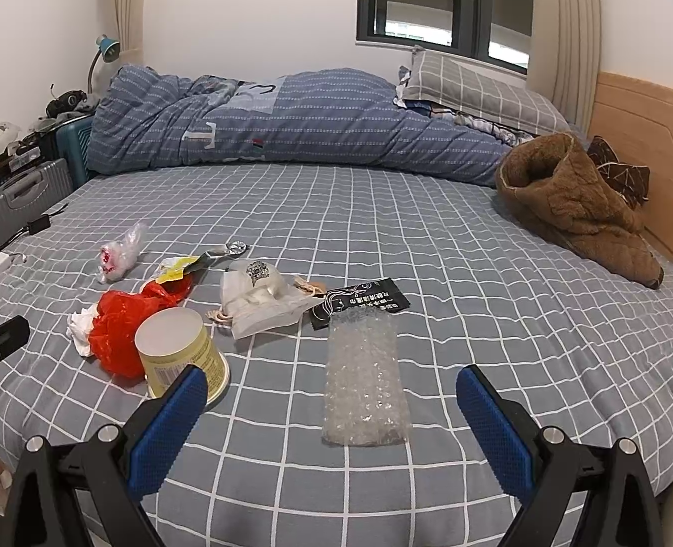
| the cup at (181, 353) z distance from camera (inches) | 8.4 |
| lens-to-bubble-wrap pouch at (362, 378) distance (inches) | 11.0 |
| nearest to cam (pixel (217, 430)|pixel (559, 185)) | pixel (217, 430) |
